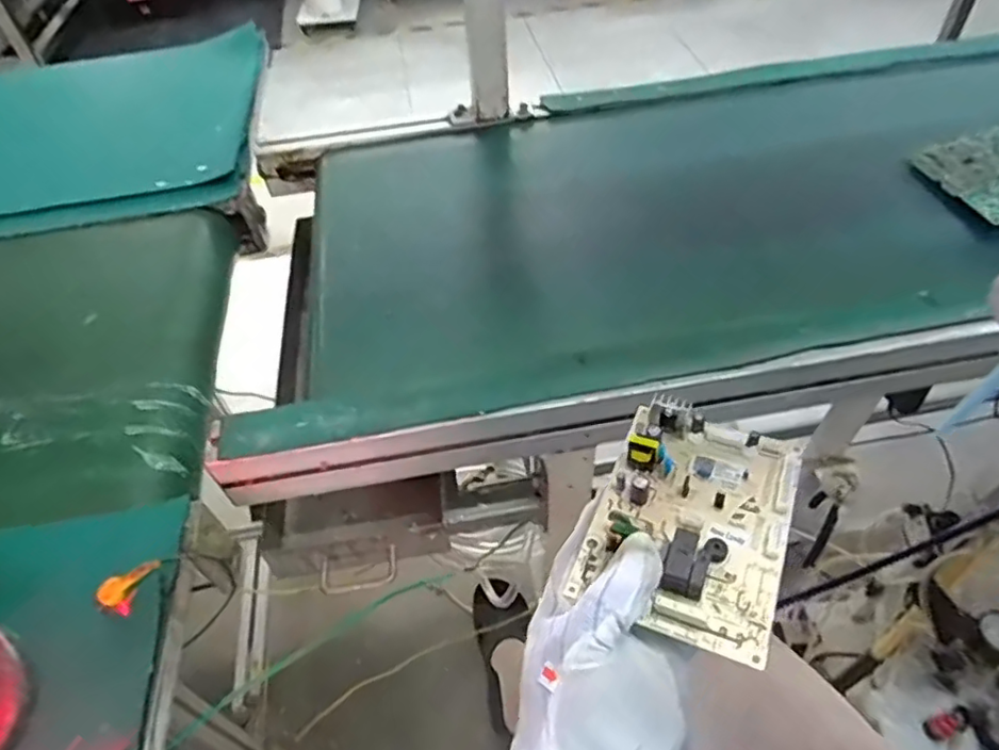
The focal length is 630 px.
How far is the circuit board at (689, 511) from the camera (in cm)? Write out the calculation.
Endpoints: (731, 428), (656, 633)
Physical span ≈ 12.1 cm
Apparent span = sqrt((731 - 656)^2 + (633 - 428)^2) = 218 px
Depth = focal length * physical span / apparent span = 630 * 12.1 / 218 = 35.0 cm
